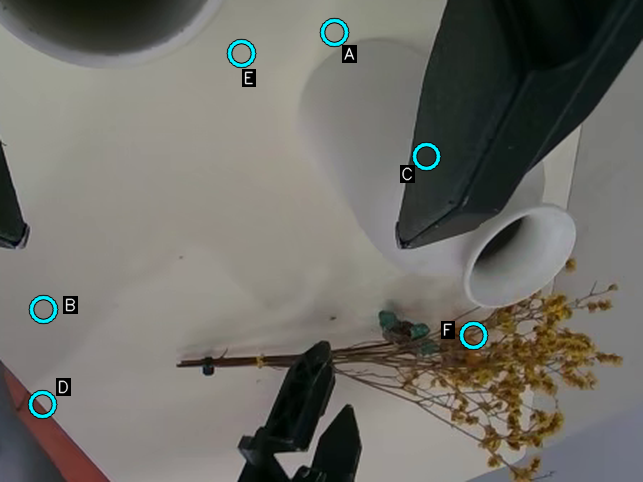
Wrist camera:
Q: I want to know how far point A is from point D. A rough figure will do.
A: 29 cm
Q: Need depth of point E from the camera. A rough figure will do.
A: 27 cm
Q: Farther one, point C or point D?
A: Point D
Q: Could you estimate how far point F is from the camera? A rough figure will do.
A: 47 cm
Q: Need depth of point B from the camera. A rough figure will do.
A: 31 cm
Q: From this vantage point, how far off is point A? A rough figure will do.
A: 29 cm
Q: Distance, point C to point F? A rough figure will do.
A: 40 cm
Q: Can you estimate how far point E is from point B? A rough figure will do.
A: 18 cm
